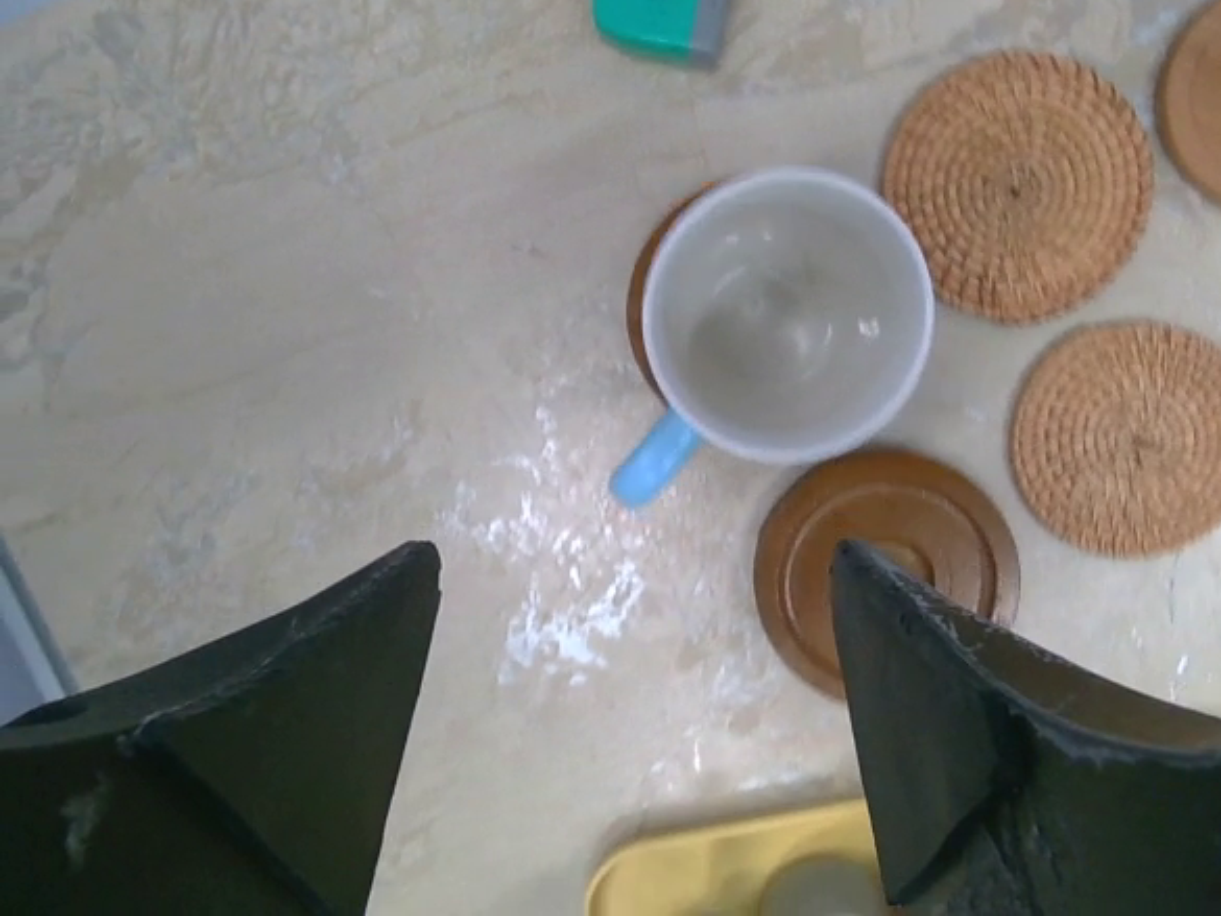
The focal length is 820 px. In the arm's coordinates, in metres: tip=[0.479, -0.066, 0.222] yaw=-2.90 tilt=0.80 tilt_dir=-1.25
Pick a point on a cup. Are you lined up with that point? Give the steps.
Cup: pixel (785, 316)
Going straight down, the gripper lands at: (692, 463)
Offset right in the picture ≈ 0.039 m
Offset up in the picture ≈ 0.062 m
Picture right, in the arm's axes = (cos(yaw), sin(yaw)) = (cos(-2.90), sin(-2.90)) = (-0.971, -0.239)
Picture up, in the arm's axes = (-sin(yaw), cos(yaw)) = (0.239, -0.971)
Move = offset right × picture right + offset up × picture up = 0.039 × (-0.971, -0.239) + 0.062 × (0.239, -0.971) = (-0.023, -0.070) m
Goal = tip + move = (0.479, -0.066) + (-0.023, -0.070) = (0.456, -0.136) m
Distance to move = √((-0.023)² + (-0.070)²) = 0.074 m
Lined up (within 0.02 m)? 0.074 ≥ 0.02, so no
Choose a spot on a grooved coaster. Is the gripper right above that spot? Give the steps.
Grooved coaster: pixel (1017, 180)
Going straight down, the gripper lands at: (692, 463)
Offset right in the picture ≈ 0.132 m
Offset up in the picture ≈ 0.117 m
Picture right, in the arm's axes = (cos(yaw), sin(yaw)) = (cos(-2.90), sin(-2.90)) = (-0.971, -0.239)
Picture up, in the arm's axes = (-sin(yaw), cos(yaw)) = (0.239, -0.971)
Move = offset right × picture right + offset up × picture up = 0.132 × (-0.971, -0.239) + 0.117 × (0.239, -0.971) = (-0.100, -0.145) m
Goal = tip + move = (0.479, -0.066) + (-0.100, -0.145) = (0.379, -0.211) m
Distance to move = √((-0.100)² + (-0.145)²) = 0.176 m
Lined up (within 0.02 m)? 0.176 ≥ 0.02, so no
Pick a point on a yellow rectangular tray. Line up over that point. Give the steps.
Yellow rectangular tray: pixel (693, 873)
Going straight down, the gripper lands at: (692, 463)
Offset right in the picture ≈ 0.001 m
Offset up in the picture ≈ -0.185 m
Picture right, in the arm's axes = (cos(yaw), sin(yaw)) = (cos(-2.90), sin(-2.90)) = (-0.971, -0.239)
Picture up, in the arm's axes = (-sin(yaw), cos(yaw)) = (0.239, -0.971)
Move = offset right × picture right + offset up × picture up = 0.001 × (-0.971, -0.239) + (-0.185) × (0.239, -0.971) = (-0.045, 0.179) m
Goal = tip + move = (0.479, -0.066) + (-0.045, 0.179) = (0.434, 0.113) m
Distance to move = √((-0.045)² + 0.179²) = 0.185 m
Lined up before moving (within 0.02 m)? 0.185 ≥ 0.02, so no
